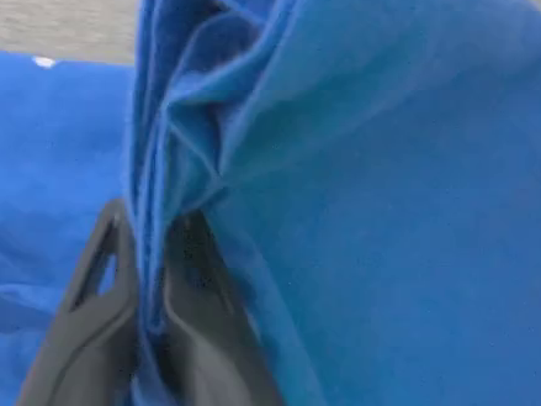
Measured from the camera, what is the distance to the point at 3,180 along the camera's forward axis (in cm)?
16.5

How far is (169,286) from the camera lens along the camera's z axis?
0.080 meters

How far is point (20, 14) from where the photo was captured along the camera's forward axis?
190 millimetres

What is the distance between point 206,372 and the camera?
0.071 meters

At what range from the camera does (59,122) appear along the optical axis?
16.9 centimetres

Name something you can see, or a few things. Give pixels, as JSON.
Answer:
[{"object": "garment", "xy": [350, 188]}]

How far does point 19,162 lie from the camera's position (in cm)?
16.8

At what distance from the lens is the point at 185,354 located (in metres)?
0.073

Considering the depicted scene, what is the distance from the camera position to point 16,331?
0.532ft
